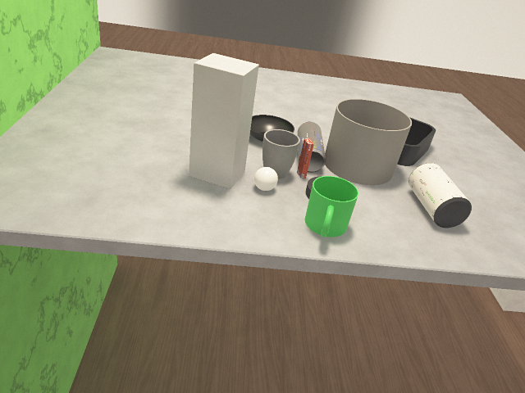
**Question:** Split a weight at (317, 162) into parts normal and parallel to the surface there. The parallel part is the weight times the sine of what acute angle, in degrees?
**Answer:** 90

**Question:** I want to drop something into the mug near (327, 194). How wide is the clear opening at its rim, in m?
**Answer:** 0.070

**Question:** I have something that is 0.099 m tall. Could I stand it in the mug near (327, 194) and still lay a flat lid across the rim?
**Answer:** no

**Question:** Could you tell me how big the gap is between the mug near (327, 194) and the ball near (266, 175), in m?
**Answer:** 0.075

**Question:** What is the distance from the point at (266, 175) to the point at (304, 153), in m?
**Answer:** 0.102

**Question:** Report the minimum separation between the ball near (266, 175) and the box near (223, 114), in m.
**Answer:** 0.031

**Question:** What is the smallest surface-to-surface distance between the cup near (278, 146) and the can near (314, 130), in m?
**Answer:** 0.017

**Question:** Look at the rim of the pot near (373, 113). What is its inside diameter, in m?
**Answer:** 0.143

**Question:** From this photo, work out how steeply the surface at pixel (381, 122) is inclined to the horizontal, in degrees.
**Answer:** 90

